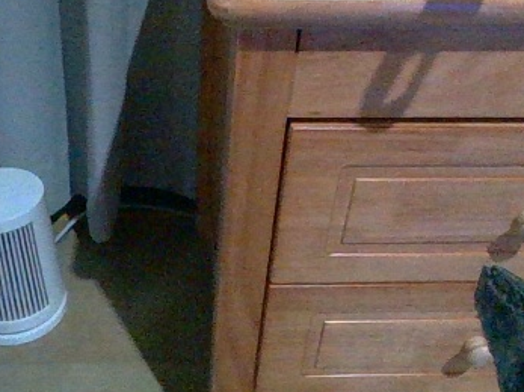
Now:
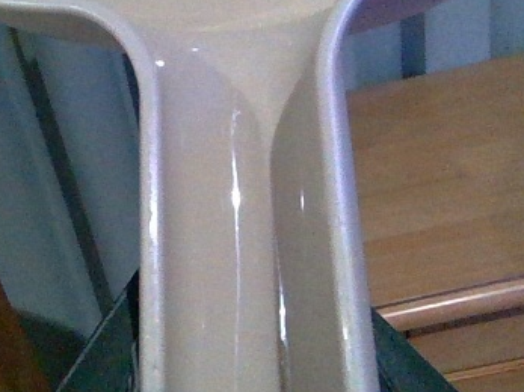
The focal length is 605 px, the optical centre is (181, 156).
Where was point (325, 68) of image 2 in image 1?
moved
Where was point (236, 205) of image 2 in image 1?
moved
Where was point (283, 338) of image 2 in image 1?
moved
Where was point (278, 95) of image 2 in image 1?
moved
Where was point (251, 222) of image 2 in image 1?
moved
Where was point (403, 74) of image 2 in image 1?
out of view
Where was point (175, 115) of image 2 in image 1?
moved
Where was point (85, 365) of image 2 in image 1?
on the gripper
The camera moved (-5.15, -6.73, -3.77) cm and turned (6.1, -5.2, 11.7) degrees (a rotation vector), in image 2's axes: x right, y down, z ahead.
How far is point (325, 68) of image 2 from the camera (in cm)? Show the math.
Match in image 1: it moved, so can't triangulate
Depth by eye ≈ 8.0 cm
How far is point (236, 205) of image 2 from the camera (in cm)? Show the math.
Match in image 1: it moved, so can't triangulate
Depth by eye ≈ 9.2 cm
